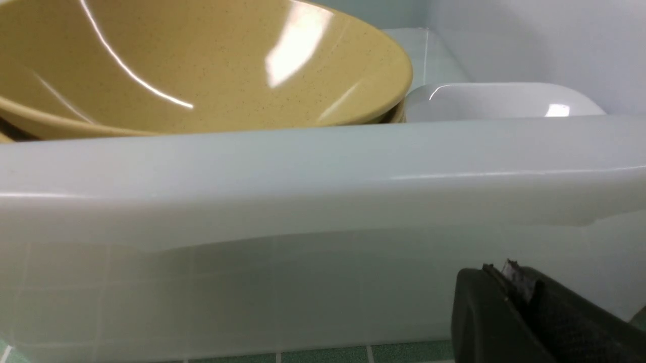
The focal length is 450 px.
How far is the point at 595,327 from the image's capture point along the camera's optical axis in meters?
0.084

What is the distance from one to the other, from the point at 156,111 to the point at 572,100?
24.6 cm

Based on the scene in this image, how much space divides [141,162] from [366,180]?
60mm

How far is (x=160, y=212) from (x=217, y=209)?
0.014m

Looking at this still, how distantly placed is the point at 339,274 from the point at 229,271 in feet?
0.128

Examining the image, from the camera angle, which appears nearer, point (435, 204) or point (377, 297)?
point (435, 204)

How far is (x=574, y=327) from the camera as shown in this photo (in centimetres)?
8.6

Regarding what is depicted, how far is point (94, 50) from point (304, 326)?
20.7cm

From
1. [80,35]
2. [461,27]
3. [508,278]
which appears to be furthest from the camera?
[461,27]

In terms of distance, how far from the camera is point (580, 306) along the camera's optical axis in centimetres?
9.2

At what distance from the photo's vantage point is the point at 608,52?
0.279 metres

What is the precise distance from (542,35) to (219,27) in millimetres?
237

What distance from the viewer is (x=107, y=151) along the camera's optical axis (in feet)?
0.404

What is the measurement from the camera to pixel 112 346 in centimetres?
19.3

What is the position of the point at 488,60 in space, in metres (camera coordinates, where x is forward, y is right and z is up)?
(0.437, 0.156, 0.121)

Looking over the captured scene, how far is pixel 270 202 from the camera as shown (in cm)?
11.8

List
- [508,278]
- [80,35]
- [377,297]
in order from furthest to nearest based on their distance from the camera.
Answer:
[80,35]
[377,297]
[508,278]

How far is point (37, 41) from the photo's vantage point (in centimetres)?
24.1

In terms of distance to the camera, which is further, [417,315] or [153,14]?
[153,14]

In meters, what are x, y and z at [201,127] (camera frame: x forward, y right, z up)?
(0.294, -0.079, 0.039)

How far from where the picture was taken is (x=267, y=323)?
19.0cm

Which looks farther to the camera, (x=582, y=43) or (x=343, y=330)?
(x=582, y=43)

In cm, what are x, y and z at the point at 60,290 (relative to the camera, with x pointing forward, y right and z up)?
(15.7, -9.0, -3.6)
